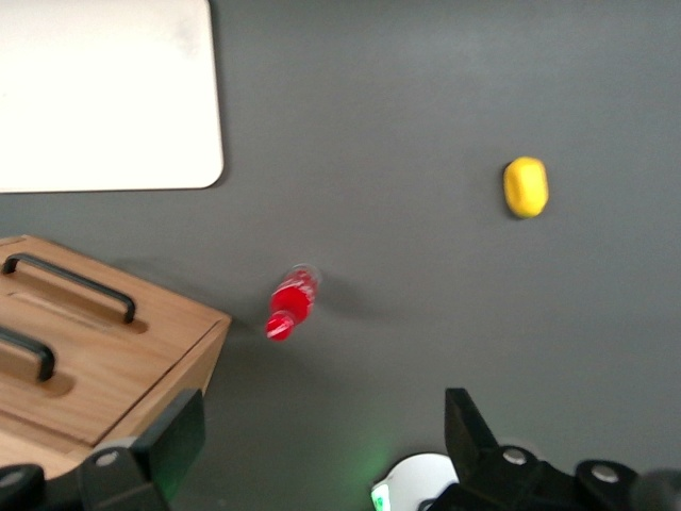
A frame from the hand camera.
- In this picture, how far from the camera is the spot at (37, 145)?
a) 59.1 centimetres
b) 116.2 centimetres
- a
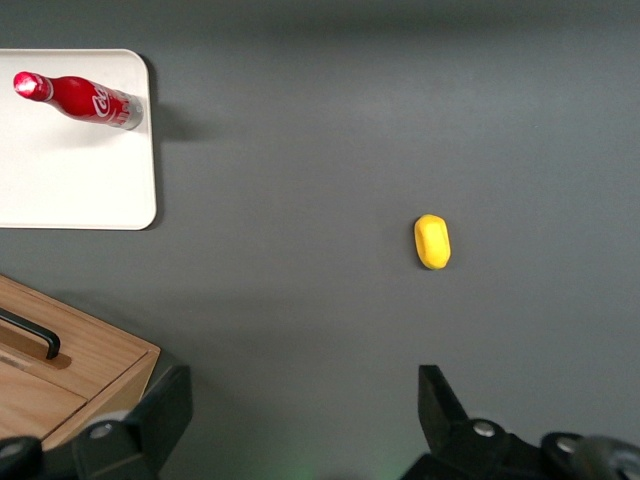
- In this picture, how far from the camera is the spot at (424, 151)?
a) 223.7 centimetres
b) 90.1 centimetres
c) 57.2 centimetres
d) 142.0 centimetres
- c
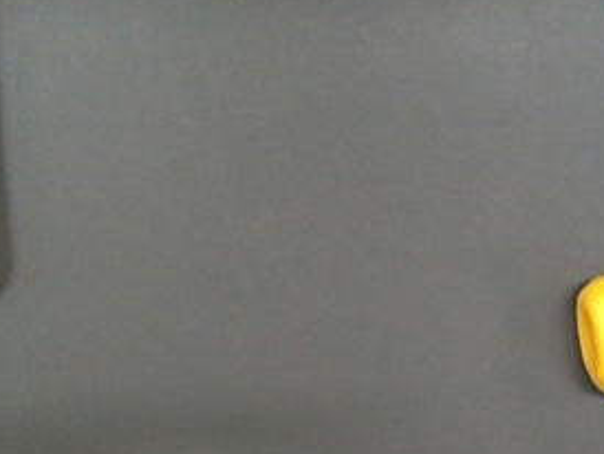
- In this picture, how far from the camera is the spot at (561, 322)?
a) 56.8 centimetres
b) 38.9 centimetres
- a
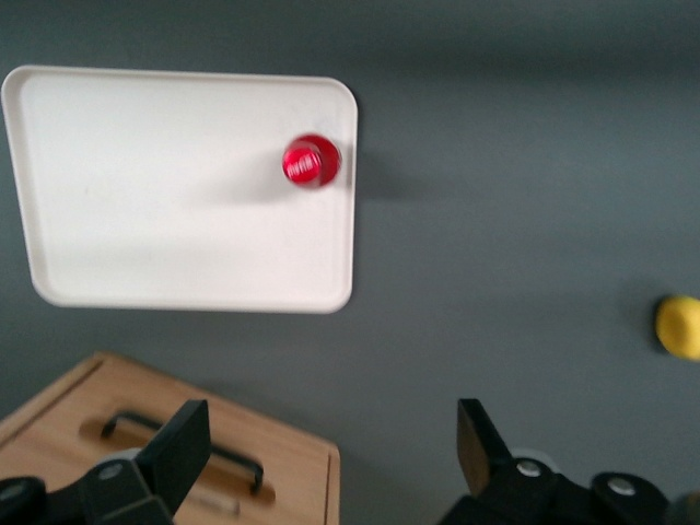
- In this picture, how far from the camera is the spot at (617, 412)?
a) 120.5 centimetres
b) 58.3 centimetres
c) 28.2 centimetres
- b
